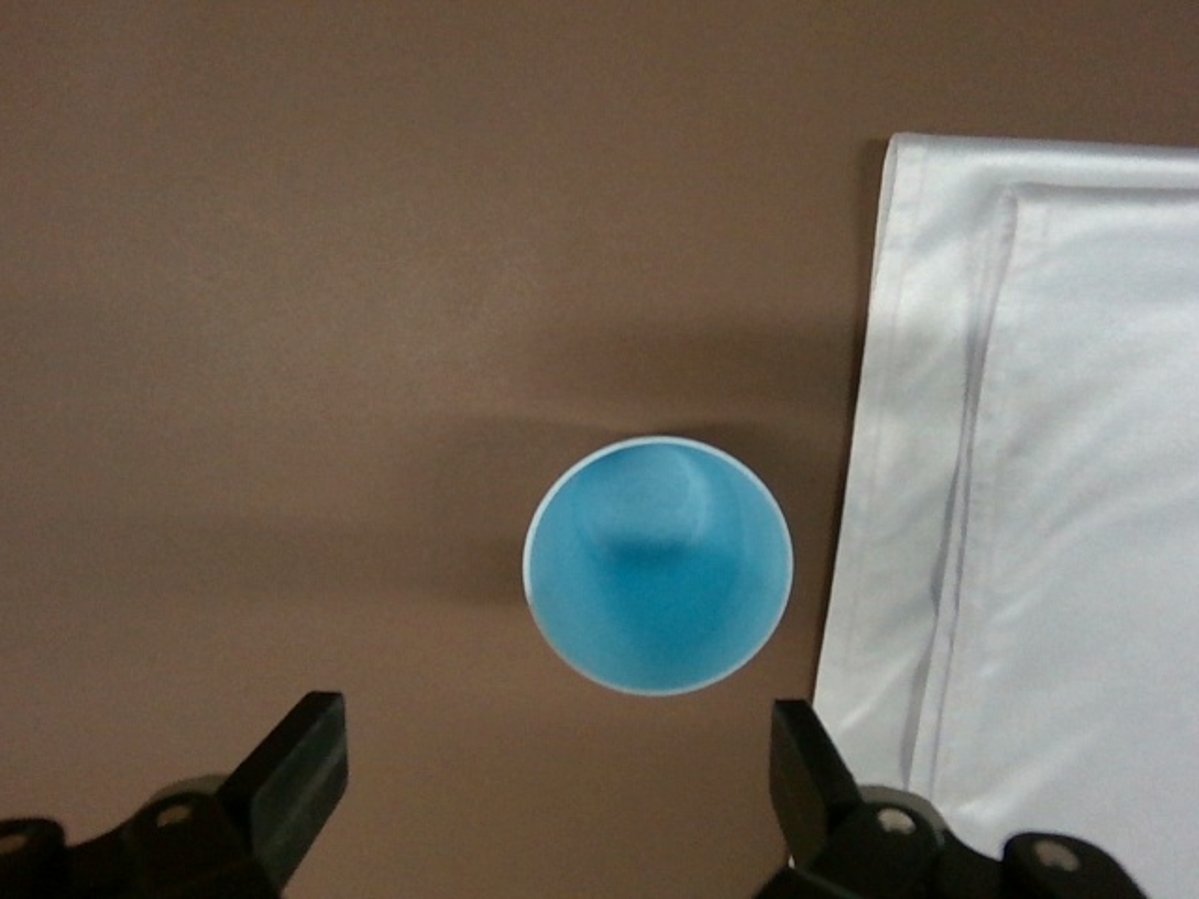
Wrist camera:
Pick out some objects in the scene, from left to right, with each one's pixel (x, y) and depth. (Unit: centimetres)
- blue cup: [654, 564]; 29.1 cm
- white folded cloth: [1012, 628]; 29.1 cm

